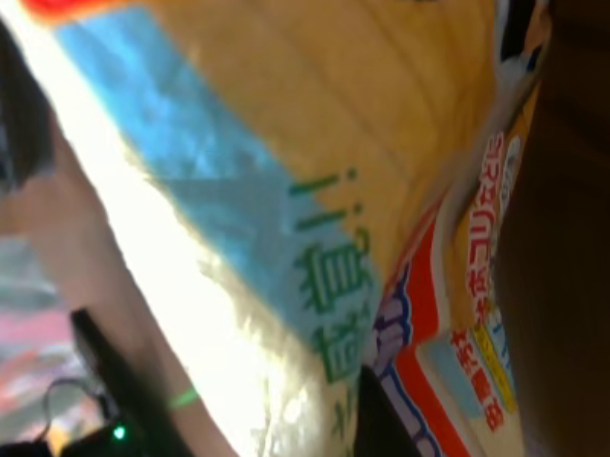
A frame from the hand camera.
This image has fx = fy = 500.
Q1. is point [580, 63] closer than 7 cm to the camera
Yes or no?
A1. No

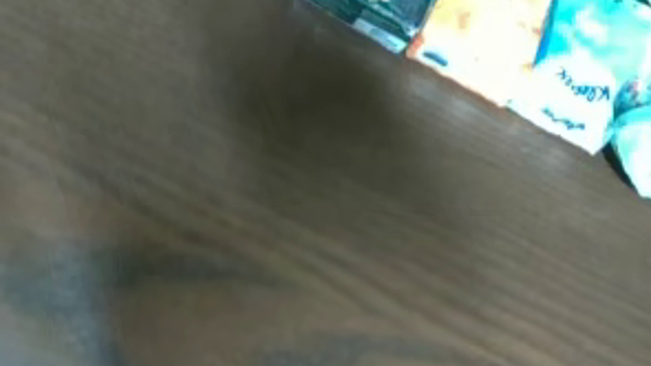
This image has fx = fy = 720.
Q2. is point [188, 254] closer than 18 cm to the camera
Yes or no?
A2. No

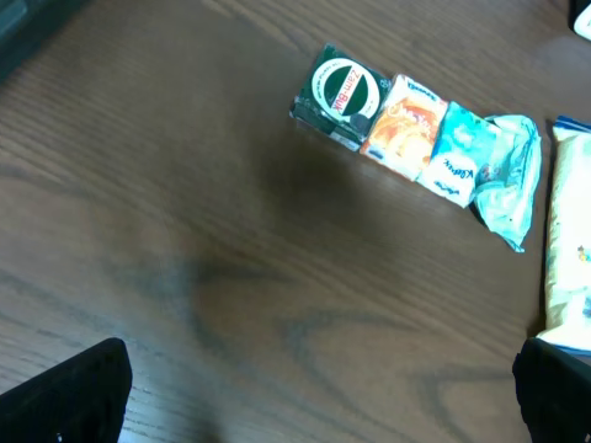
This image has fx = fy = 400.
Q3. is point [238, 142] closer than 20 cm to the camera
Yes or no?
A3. No

